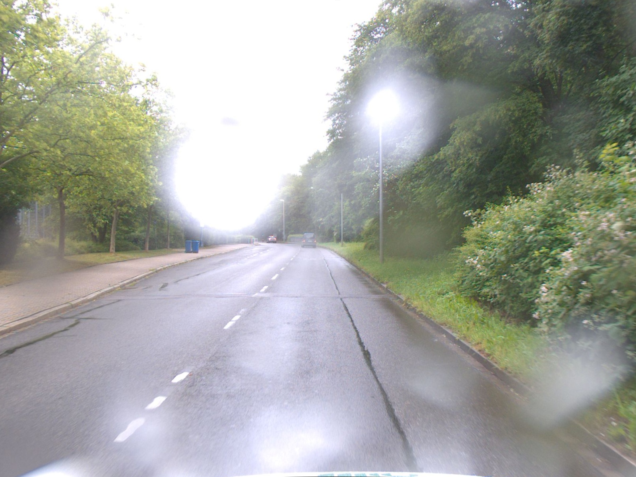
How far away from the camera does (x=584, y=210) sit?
23.1 feet

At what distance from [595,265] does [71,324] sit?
9.12 meters

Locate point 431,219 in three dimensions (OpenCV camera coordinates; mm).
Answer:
(4842, -784, 27168)

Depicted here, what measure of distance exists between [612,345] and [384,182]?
23593 millimetres

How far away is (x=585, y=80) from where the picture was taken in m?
17.5

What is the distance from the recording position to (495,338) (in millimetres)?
8102

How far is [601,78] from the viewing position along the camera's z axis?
17023 mm

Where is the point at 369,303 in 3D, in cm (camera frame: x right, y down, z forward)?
(116, 140, 1455)

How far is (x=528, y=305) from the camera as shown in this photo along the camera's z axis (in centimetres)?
907

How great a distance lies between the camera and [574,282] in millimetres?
6304

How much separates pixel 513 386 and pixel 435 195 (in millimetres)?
17165

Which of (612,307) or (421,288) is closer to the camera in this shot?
(612,307)

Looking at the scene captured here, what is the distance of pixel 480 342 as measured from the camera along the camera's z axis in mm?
8571

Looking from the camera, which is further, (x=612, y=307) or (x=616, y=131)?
(x=616, y=131)

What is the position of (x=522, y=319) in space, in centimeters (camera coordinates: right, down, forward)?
(312, 118, 970)

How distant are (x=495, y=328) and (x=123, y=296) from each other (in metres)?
11.1

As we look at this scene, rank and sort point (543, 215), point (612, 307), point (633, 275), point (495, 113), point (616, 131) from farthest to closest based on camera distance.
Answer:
point (495, 113) → point (616, 131) → point (543, 215) → point (612, 307) → point (633, 275)

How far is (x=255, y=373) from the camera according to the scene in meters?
7.15

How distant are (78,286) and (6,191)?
27.1 feet

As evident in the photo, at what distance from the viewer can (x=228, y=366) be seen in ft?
24.5

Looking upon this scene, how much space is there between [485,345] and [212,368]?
11.6ft

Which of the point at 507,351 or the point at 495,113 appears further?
the point at 495,113

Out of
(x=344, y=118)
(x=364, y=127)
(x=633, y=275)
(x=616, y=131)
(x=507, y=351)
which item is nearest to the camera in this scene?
(x=633, y=275)
